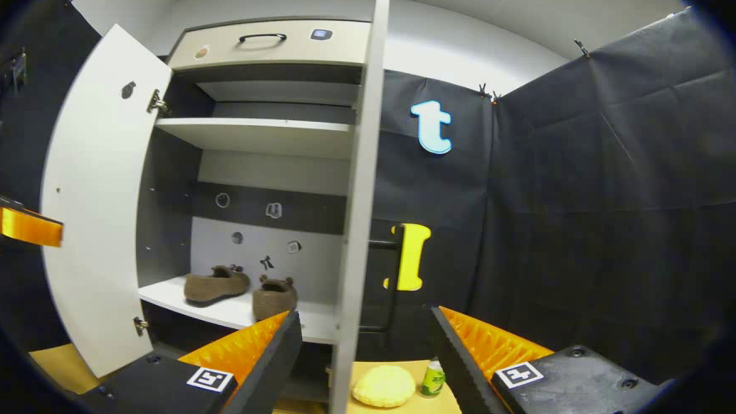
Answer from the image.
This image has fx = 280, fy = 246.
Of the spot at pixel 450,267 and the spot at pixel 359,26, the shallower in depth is the spot at pixel 359,26.
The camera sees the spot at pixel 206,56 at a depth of 454 mm.
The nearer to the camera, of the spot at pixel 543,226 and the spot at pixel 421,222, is the spot at pixel 543,226.
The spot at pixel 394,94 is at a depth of 1091 mm.
